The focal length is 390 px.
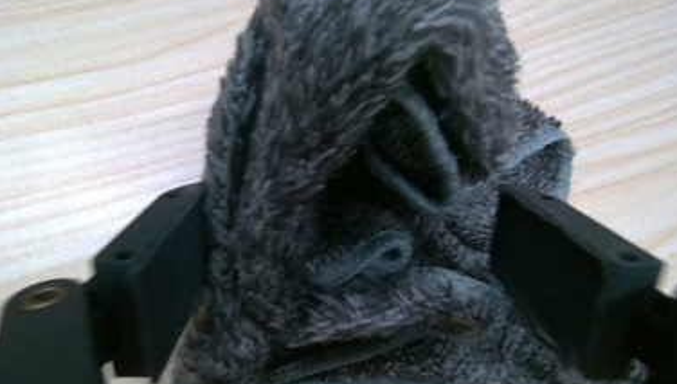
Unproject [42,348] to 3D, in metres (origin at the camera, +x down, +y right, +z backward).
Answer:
(0.020, -0.038, -0.049)

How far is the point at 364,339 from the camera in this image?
10.0 centimetres

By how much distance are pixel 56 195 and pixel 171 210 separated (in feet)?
0.261

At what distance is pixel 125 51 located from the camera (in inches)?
6.19

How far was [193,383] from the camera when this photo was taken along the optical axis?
8.5 cm

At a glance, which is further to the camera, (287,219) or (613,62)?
(613,62)

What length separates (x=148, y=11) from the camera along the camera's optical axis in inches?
6.61

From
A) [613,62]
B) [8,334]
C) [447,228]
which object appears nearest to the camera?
[8,334]

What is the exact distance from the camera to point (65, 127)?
5.48 inches

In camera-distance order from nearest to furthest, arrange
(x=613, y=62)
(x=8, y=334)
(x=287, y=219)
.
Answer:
1. (x=8, y=334)
2. (x=287, y=219)
3. (x=613, y=62)

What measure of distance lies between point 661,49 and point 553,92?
0.231ft

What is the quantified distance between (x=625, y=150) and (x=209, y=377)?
0.177 meters

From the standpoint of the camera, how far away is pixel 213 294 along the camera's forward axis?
0.283 feet

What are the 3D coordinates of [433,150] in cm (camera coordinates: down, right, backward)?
(-0.9, 2.0, -8.3)

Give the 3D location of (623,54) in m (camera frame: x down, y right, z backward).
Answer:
(-0.065, 0.136, -0.191)

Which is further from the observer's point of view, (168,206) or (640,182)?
(640,182)

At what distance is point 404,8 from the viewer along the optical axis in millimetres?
68

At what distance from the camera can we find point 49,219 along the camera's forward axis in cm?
12.5

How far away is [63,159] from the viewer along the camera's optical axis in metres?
0.134

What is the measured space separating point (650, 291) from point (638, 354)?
1.1 cm

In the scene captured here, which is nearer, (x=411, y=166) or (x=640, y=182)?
(x=411, y=166)

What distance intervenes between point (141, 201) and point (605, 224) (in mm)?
167

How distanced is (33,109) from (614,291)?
0.601 ft
